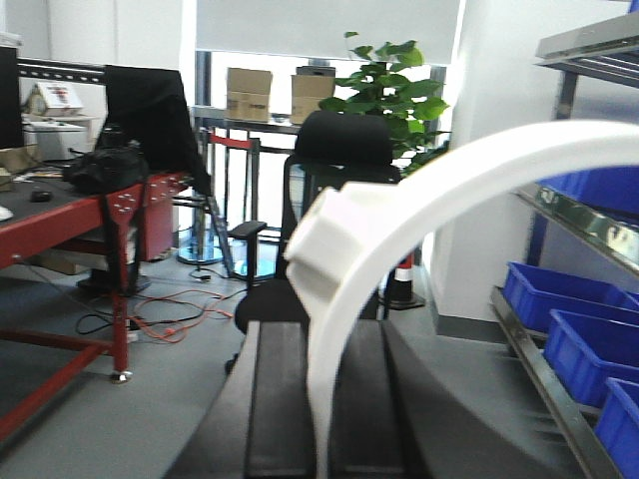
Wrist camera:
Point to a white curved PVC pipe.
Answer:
(439, 189)
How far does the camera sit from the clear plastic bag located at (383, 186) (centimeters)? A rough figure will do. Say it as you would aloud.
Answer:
No clear plastic bag in this image.
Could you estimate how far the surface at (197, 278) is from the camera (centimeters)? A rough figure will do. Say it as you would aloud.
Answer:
Two hundred ninety-three centimetres.
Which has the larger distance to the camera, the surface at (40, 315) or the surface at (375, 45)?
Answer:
The surface at (375, 45).
